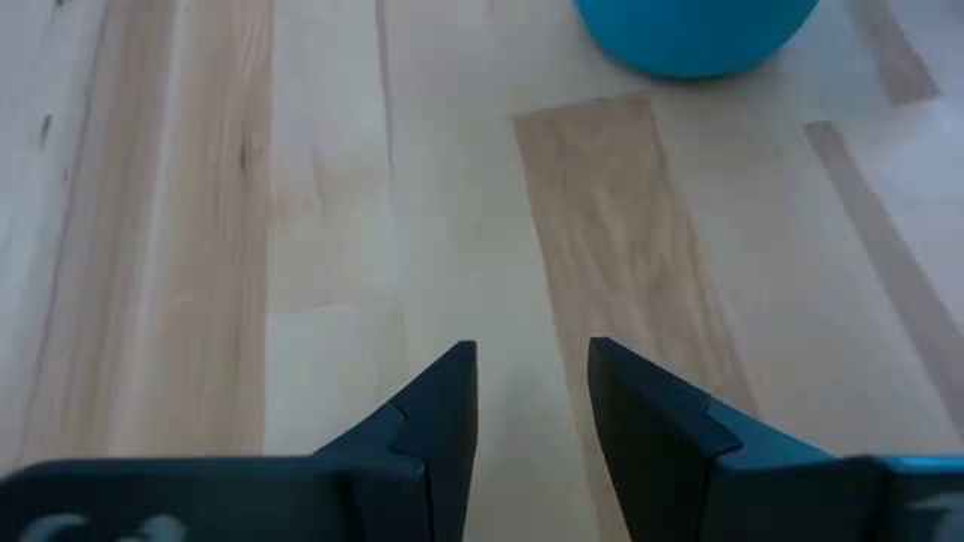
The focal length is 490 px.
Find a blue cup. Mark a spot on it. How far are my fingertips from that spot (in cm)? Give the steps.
Where the fingertips would meet: at (531, 361), depth ≈ 11.0 cm
Blue cup: at (678, 38), depth ≈ 14.8 cm
Forward = object depth - fingertip depth = 14.8 - 11.0 = 3.8 cm
Right of the fingertips ≈ 4.8 cm
Down from the fingertips ≈ -9.2 cm
Straight-line distance = √(forward² + right² + down²) = √(3.8² + 4.8² + (-9.2)²) = 11.1 cm
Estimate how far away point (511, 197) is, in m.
0.16
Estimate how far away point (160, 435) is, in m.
0.14
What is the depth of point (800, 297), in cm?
13.5
